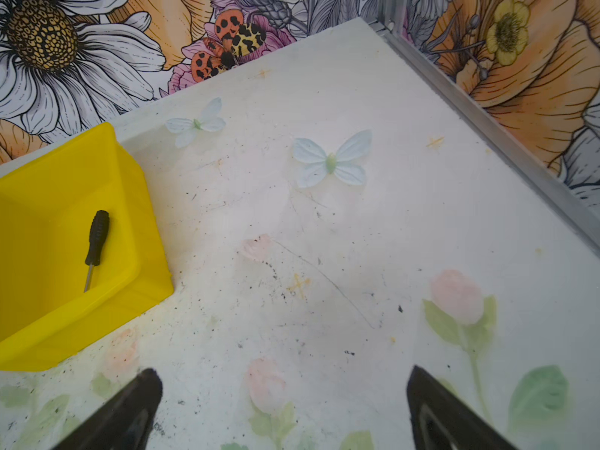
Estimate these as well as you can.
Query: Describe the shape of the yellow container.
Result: It is a box shape with an open top and straight sides.
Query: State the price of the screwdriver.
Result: Can't tell from the photo.
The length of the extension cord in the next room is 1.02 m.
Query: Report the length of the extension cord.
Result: 1.02 m
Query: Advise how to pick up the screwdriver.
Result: Grasp it by its thick black handle and lift it clear of the container's walls.
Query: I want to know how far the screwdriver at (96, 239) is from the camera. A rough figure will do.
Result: about 301 millimetres
